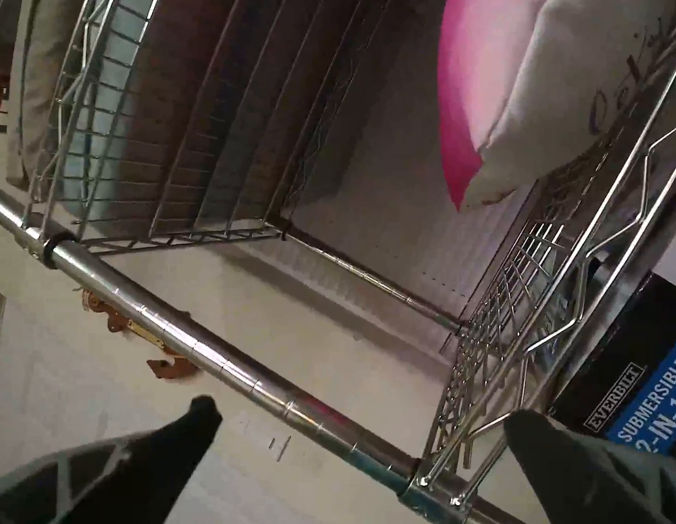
Q: Given the point at <653, 436> and the point at <95, 186>, return the one closer to the camera.
A: the point at <653, 436>
Q: Depth reading at the point at <28, 58>?
A: 0.433 meters
Q: What's the depth to the point at <577, 512>?
A: 0.078 meters
Q: Looking at this photo, what's the depth of the point at <311, 190>?
A: 0.855 meters
Q: What depth would a depth sensor at the camera report for the point at <57, 423>?
A: 1.188 meters
Q: Report the depth value at the point at <162, 14>.
A: 0.376 meters
